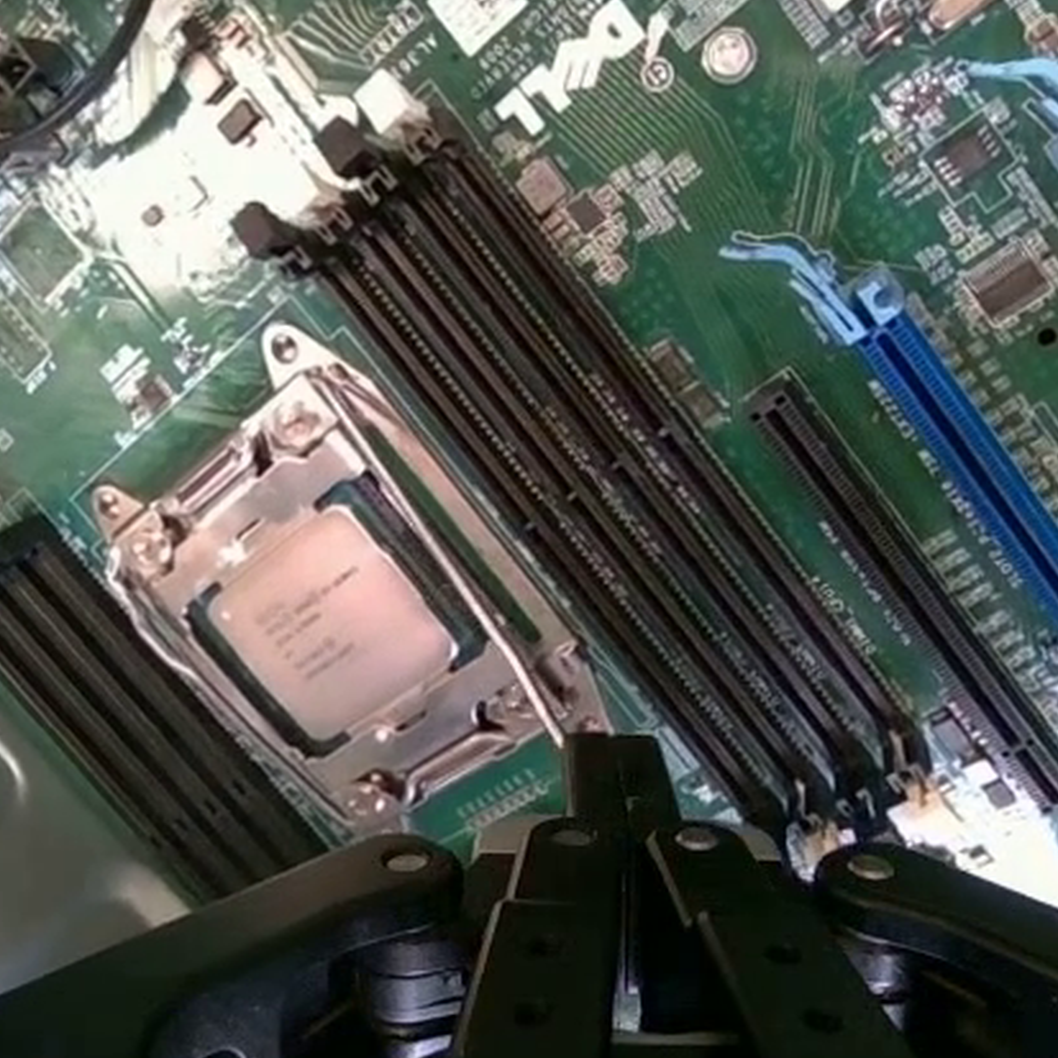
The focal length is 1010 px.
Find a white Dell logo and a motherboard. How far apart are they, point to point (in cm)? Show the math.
White Dell logo: at (613, 34), depth ≈ 16.2 cm
Motherboard: at (754, 316), depth ≈ 17.1 cm
Difference across the image ≈ 5.0 cm
Depth difference = 17.1 − 16.2 = 0.9 cm
Straight-line distance = √(difference across the image² + depth difference²) = √(5.0² + 0.9²) = 5.1 cm
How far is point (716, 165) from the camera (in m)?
0.17
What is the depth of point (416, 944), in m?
0.10
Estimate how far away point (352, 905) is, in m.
0.10
